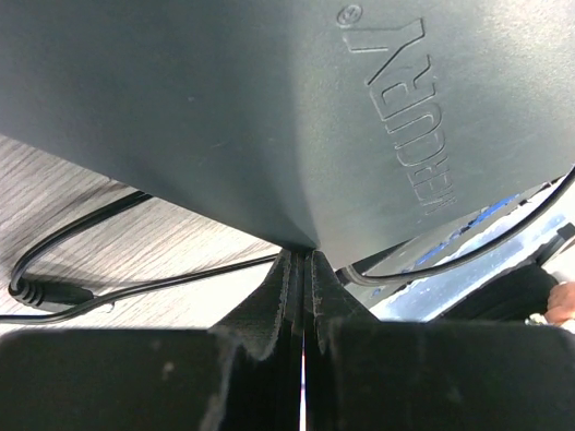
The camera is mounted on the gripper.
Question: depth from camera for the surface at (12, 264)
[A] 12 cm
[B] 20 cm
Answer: A

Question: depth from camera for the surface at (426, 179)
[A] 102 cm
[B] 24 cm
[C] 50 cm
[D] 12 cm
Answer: D

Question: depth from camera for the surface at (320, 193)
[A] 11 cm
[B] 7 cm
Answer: A

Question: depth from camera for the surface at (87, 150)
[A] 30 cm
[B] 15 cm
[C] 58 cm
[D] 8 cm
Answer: D

